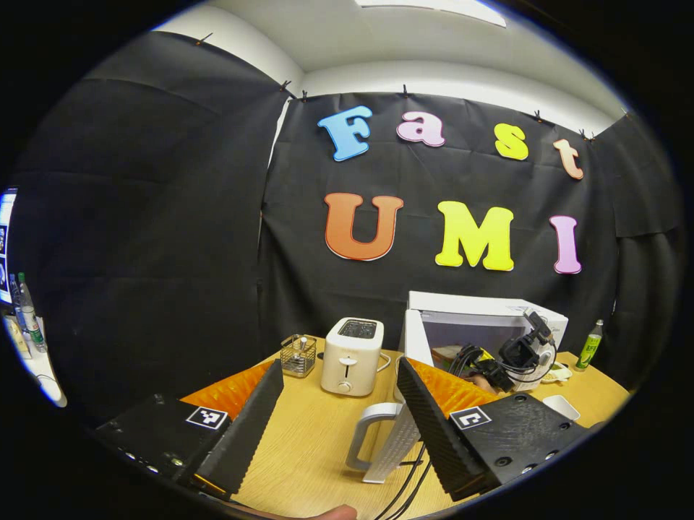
[request] What's the z-distance of point (237, 286) from the camera?
[reply] It's roughly 82.6 cm from the lens.
[request] Checking: how far is point (212, 156) from my camera right now?
[reply] About 66.3 cm from the camera.
[request] What's nearer the camera in this picture, point (171, 341) or point (410, 117)?
[reply] It looks like point (171, 341) is nearer.
[request] From this vantage point, how far off is point (207, 325)?
[reply] Estimated at 71.0 cm.
[request] Depth to point (508, 195), please.
[reply] Depth: 77.9 cm.
